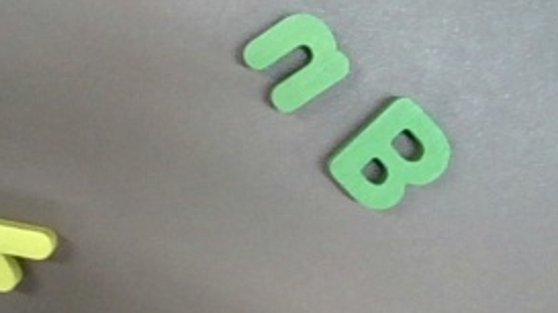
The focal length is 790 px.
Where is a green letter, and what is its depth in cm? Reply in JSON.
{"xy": [370, 148], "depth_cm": 22.4}
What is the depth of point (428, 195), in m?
0.233
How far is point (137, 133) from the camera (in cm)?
23.5
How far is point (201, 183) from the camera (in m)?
0.237
